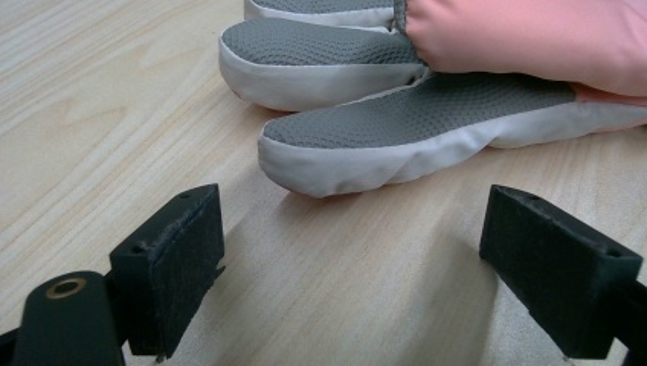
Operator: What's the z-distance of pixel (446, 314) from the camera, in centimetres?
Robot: 9.4 centimetres.
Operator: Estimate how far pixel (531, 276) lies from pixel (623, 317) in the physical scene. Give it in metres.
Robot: 0.017 metres.
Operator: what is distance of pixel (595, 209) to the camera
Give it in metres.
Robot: 0.109 metres.
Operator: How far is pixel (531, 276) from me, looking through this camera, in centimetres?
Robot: 7.3 centimetres.
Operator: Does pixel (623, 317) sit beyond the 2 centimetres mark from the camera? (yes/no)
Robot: Yes.
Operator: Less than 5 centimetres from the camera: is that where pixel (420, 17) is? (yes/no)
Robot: No.
